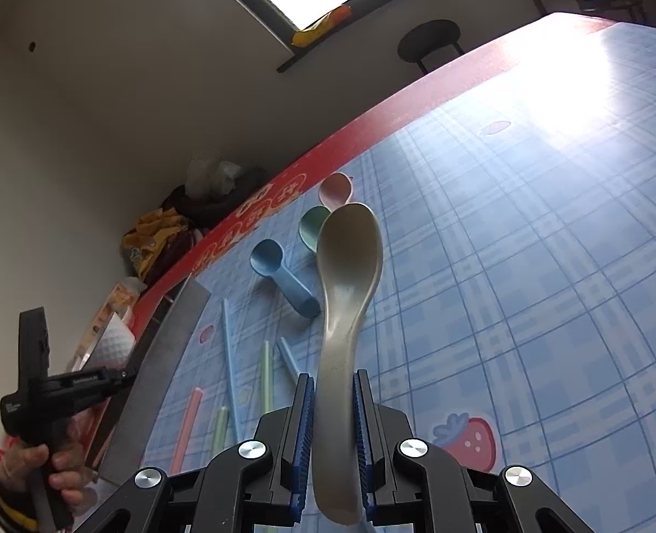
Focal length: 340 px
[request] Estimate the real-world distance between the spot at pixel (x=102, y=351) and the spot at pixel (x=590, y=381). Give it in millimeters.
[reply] Approximately 658 mm.
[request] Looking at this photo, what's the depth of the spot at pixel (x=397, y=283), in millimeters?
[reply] Approximately 199 mm.
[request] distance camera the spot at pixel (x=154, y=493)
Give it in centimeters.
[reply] Its depth is about 5.6 cm.
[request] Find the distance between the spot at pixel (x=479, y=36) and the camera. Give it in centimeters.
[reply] I'd estimate 96.0 cm.
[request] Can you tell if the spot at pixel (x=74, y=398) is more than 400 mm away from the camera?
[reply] no
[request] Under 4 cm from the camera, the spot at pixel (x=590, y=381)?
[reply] no
